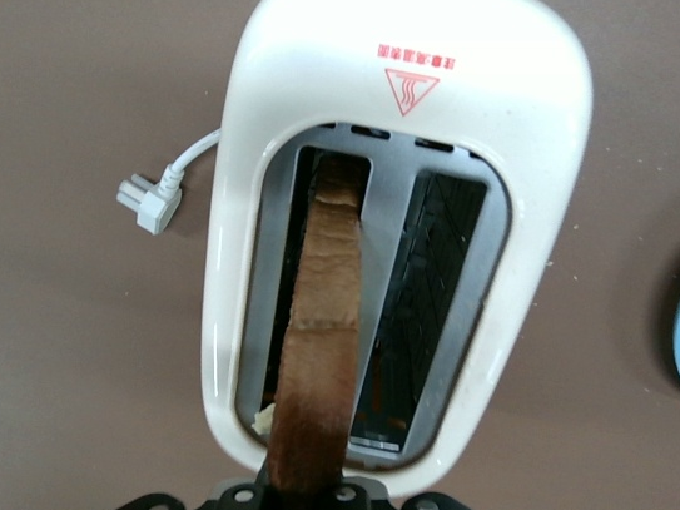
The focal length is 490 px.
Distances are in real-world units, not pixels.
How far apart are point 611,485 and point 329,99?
1.421 feet

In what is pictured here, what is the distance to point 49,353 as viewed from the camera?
408 millimetres

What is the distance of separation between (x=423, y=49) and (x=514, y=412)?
332mm

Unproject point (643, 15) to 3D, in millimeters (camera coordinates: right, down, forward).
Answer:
(174, -137, 283)

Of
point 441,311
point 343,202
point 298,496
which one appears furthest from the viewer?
point 441,311

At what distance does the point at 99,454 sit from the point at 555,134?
1.555 ft

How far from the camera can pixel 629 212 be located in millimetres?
325

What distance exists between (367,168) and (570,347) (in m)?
0.271

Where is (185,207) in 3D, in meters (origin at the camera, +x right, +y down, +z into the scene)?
(-0.110, -0.034, 0.347)

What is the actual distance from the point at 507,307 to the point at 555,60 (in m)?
0.087

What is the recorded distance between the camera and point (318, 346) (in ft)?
0.404

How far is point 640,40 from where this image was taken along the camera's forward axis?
288mm

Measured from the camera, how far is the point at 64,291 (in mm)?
383

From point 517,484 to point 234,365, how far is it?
0.338 m

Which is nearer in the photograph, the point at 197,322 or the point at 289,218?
the point at 289,218

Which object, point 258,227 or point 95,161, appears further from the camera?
point 95,161

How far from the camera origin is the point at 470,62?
0.495ft

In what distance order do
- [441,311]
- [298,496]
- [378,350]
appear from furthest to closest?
1. [378,350]
2. [441,311]
3. [298,496]

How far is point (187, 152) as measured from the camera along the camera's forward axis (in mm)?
319

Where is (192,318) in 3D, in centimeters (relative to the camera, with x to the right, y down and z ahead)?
(-11.7, 5.1, 38.3)

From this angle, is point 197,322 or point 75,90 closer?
point 75,90

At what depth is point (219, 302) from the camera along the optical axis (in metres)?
0.193

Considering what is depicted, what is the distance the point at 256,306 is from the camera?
194mm
